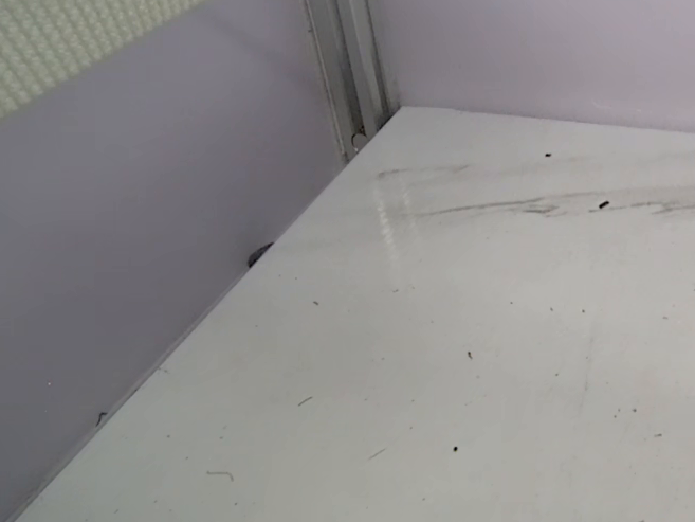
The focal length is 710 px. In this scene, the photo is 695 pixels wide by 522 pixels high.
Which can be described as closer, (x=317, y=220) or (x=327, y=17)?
(x=317, y=220)

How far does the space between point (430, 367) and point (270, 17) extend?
23.6cm

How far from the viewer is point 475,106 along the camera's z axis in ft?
1.594

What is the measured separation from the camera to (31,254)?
12.84 inches

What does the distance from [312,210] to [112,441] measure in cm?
15.0

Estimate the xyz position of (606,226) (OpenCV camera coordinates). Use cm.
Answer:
(12.1, -1.7, 32.5)

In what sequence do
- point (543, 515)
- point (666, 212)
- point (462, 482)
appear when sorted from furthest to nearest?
1. point (666, 212)
2. point (462, 482)
3. point (543, 515)

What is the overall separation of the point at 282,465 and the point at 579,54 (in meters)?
0.296

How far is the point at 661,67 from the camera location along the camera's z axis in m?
0.404

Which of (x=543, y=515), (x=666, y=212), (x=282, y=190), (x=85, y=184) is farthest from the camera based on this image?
(x=282, y=190)

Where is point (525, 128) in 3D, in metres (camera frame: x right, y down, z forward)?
(0.103, -0.071, 0.416)

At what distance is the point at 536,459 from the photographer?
0.230 m

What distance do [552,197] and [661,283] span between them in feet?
0.277

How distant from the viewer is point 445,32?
1.550ft

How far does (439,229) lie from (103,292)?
148 mm

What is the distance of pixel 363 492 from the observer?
0.240 meters

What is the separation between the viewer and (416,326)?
0.988ft

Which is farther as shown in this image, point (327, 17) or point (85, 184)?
point (327, 17)

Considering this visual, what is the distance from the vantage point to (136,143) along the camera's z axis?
1.211ft

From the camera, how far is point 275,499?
9.77 inches

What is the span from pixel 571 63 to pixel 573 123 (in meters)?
0.035

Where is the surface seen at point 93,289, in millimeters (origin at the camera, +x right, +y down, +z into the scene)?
(-101, 15, 348)
